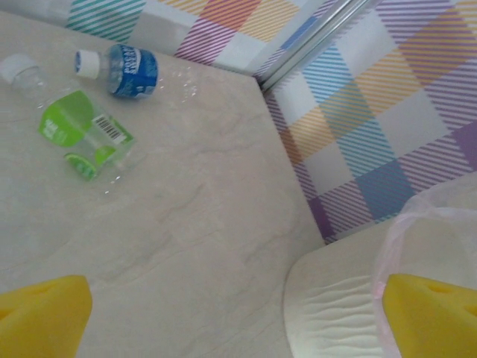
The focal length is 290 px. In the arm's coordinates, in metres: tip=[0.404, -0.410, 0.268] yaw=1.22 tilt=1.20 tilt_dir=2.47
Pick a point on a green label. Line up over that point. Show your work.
Green label: pixel (82, 134)
Spot straight below the gripper: (55, 352)
Offset right in the picture ≈ -0.048 m (as if seen from straight overhead; perspective puts the point's pixel right of the landing spot)
Offset up in the picture ≈ 0.177 m
Picture right, in the arm's axes = (cos(yaw), sin(yaw)) = (cos(1.22), sin(1.22)) = (0.344, 0.939)
Picture up, in the arm's axes = (-sin(yaw), cos(yaw)) = (-0.939, 0.344)
Move = offset right × picture right + offset up × picture up = -0.048 × (0.344, 0.939) + 0.177 × (-0.939, 0.344) = (-0.183, 0.016) m
New position = tip + move = (0.404, -0.410) + (-0.183, 0.016) = (0.221, -0.394) m
Distance to move = √((-0.183)² + 0.016²) = 0.184 m
Already lined up (within 0.02 m)? 0.184 ≥ 0.02, so no
